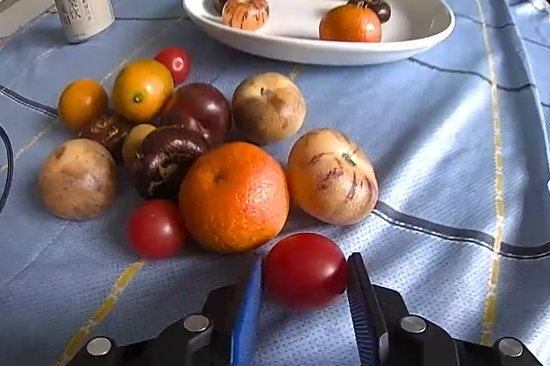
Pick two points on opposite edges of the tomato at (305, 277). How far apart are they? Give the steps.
Real size ≈ 3.0 cm
Edges: (305, 232), (305, 310)
Size in pixels = 310 - 232 = 78 px
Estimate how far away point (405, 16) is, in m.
0.305
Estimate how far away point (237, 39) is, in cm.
21.2
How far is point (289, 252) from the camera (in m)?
0.118
